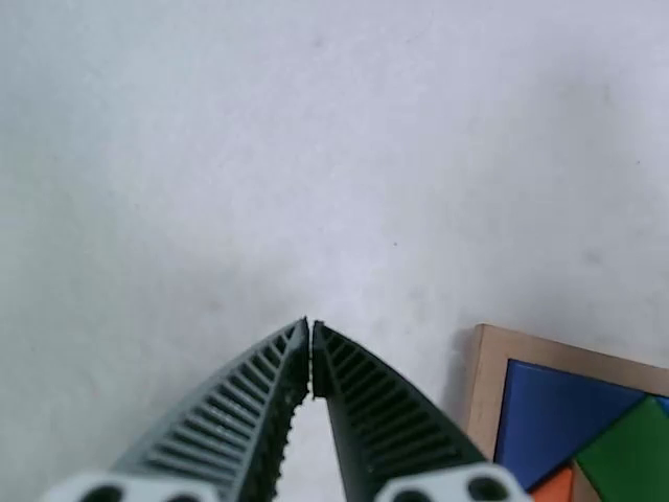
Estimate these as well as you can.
* **the surface at column 175, row 383 z-depth (cm):** 15.1
* **the surface at column 476, row 62 to the surface at column 601, row 98 dist (cm):** 5.1
* **measured depth of the surface at column 476, row 62 (cm):** 18.2
* **the surface at column 324, row 192 depth estimate (cm):** 16.7
* **the surface at column 601, row 98 depth (from camera) (cm):** 18.5
* **sensor-to-surface at column 245, row 217 distance (cm):** 16.3
* **the surface at column 298, row 60 camera depth (cm):** 17.5
